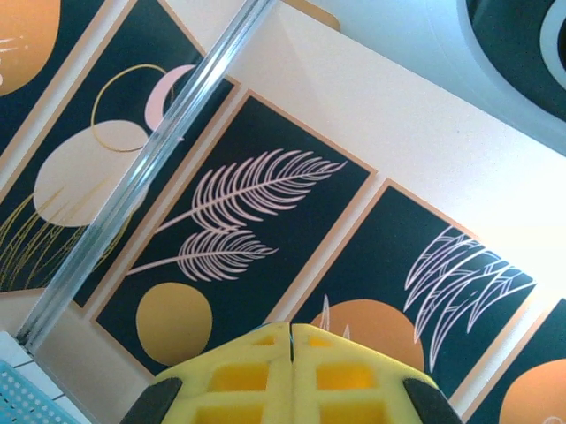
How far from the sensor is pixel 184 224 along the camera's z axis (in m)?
0.76

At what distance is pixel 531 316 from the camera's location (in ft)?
1.97

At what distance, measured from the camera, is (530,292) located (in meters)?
0.60

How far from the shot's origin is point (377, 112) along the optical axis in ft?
2.25

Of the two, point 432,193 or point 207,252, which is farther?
point 207,252

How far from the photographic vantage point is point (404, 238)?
0.66 metres

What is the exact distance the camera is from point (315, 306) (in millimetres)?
683

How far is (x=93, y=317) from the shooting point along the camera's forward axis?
2.567ft

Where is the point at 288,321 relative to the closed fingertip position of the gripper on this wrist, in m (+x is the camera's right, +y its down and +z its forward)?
(0.013, 0.178, 0.598)

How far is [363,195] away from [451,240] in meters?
0.18

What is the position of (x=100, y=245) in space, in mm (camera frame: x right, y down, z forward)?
(-405, 70, 778)

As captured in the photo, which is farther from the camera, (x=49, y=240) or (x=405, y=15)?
(x=405, y=15)

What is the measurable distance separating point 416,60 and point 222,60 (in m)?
2.19

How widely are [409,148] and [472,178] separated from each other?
0.13m

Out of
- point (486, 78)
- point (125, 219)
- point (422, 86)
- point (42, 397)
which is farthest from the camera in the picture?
point (486, 78)

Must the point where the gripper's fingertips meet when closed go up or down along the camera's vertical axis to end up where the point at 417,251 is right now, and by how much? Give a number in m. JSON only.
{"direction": "down", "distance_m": 0.035}

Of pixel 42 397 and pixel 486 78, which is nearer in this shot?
pixel 42 397

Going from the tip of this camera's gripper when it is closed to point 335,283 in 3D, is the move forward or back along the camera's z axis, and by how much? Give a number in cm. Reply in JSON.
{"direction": "forward", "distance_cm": 58.5}

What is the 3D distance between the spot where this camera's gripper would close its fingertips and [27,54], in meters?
0.55

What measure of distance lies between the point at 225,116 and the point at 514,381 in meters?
0.74

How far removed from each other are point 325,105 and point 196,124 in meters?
0.28

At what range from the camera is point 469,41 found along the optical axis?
2221 mm

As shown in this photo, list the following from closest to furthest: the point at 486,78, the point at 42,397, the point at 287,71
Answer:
1. the point at 42,397
2. the point at 287,71
3. the point at 486,78

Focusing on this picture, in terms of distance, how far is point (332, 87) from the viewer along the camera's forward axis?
710mm

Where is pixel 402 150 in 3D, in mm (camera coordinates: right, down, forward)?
(233, -122, 669)

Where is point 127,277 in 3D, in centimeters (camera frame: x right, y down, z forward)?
(-34.1, 14.2, 77.4)

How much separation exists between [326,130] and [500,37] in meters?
2.07
